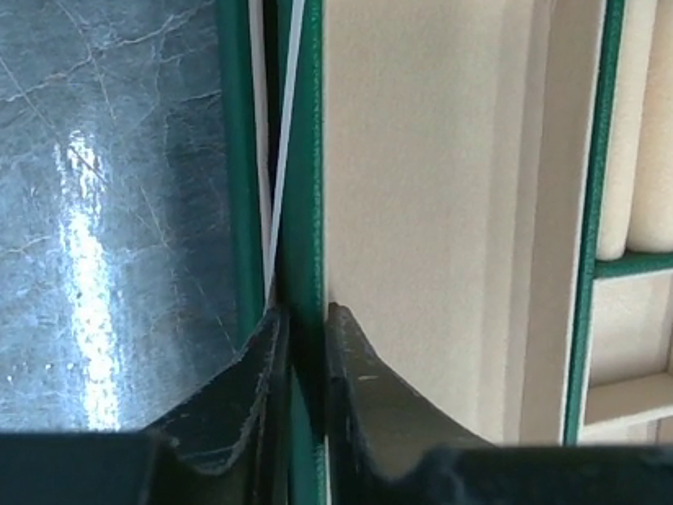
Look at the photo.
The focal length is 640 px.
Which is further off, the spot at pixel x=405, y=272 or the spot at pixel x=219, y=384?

The spot at pixel x=405, y=272

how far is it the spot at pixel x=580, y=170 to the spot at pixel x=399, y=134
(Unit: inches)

1.6 inches

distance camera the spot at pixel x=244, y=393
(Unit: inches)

3.7 inches

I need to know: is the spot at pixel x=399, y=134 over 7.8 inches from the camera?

No

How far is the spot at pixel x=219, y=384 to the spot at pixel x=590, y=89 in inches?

3.9 inches

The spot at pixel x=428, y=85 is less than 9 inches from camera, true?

Yes

